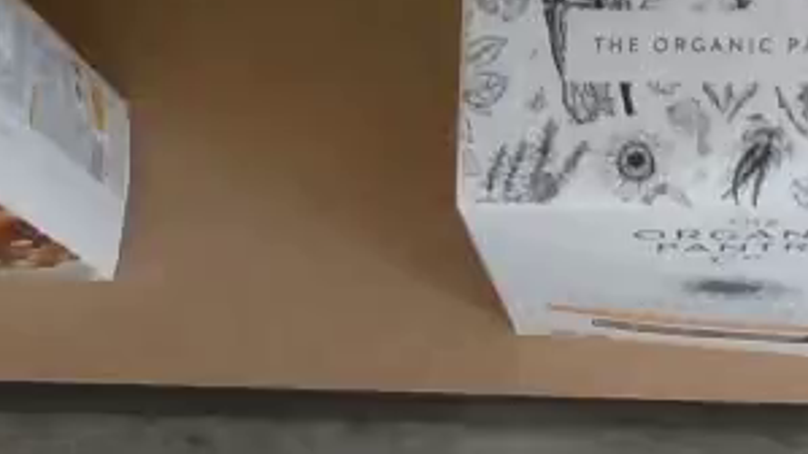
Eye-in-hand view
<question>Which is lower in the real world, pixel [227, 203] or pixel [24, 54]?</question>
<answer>It's pixel [227, 203].</answer>
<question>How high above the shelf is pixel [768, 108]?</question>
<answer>It's 18.5 centimetres up.</answer>
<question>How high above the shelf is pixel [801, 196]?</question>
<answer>Its height is 18.1 centimetres.</answer>
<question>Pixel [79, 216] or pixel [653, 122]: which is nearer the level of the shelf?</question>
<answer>It's pixel [79, 216].</answer>
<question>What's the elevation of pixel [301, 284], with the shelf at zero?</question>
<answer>Its height is 0.0 centimetres.</answer>
